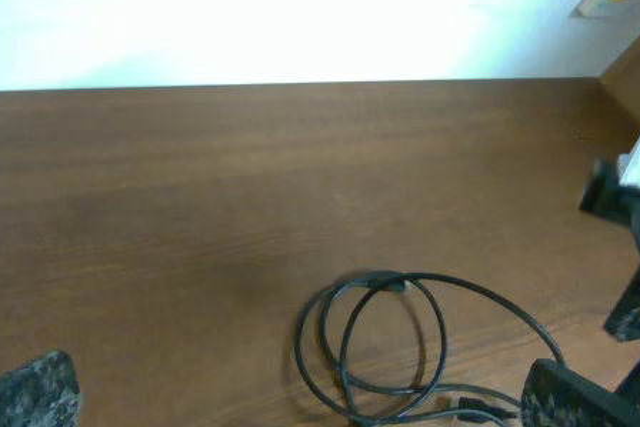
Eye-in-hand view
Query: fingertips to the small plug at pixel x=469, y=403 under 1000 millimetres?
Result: yes
